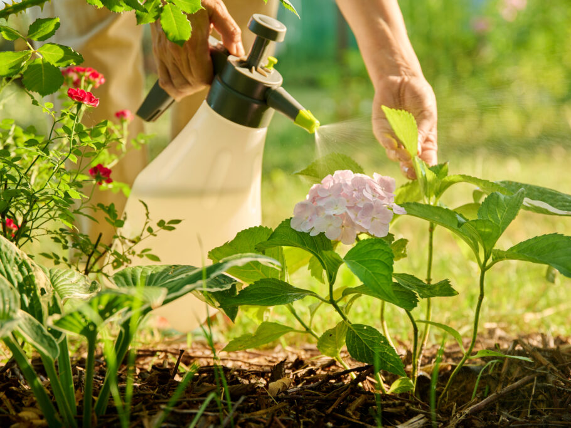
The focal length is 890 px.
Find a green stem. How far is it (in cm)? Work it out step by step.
Position in the image: (475, 333)
Edge pixels: (437, 404), (486, 260)
Apparent span = sqrt((486 - 437)**2 + (404 - 260)**2) = 152 px
True span ~ 14.5 cm
Depth = focal length * true span / apparent span = 890 * 14.5 / 152 = 84.9 cm
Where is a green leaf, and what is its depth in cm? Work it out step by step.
Position in the image: (268, 293)
Edge pixels: (219, 301), (316, 293)
Apparent span = sqrt((316 - 219)**2 + (301 - 293)**2) = 97 px
True span ~ 8.8 cm
Depth = focal length * true span / apparent span = 890 * 8.8 / 97 = 80.7 cm
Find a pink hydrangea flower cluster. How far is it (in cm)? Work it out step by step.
Position in the image: (347, 207)
Edge pixels: (292, 217), (394, 198)
Apparent span = sqrt((394 - 292)**2 + (217 - 198)**2) = 104 px
True span ~ 9.5 cm
Depth = focal length * true span / apparent span = 890 * 9.5 / 104 = 81.3 cm
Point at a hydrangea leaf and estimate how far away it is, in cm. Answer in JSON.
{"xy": [544, 252], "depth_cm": 79.4}
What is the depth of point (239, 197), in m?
1.097
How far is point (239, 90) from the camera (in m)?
1.027
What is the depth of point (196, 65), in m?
1.072
